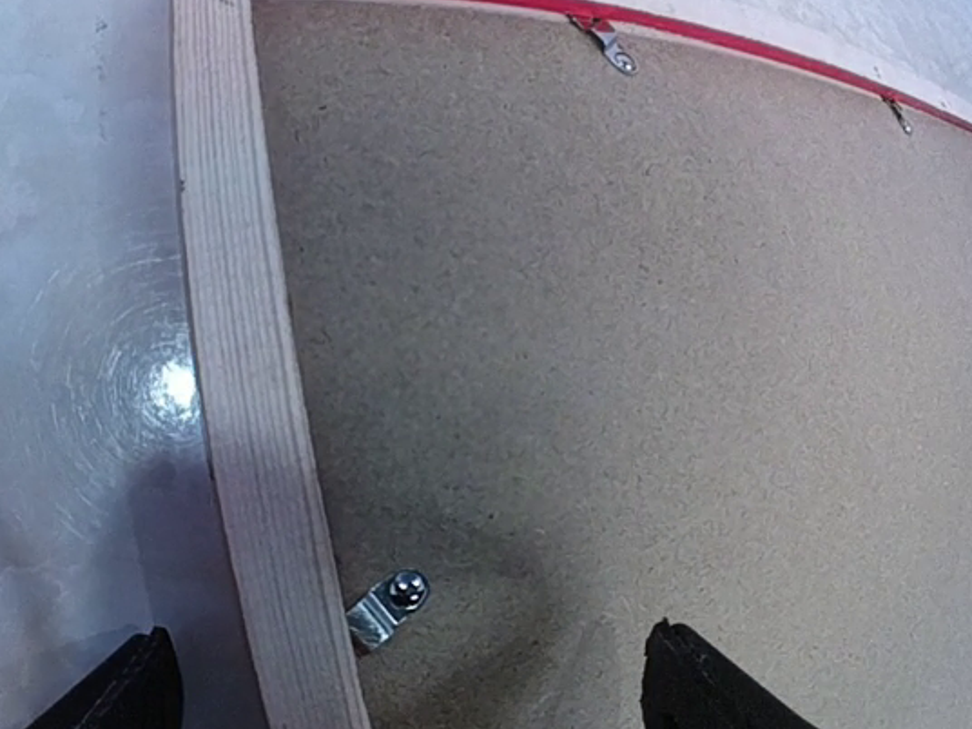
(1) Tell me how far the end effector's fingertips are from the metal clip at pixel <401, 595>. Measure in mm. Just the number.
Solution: 13
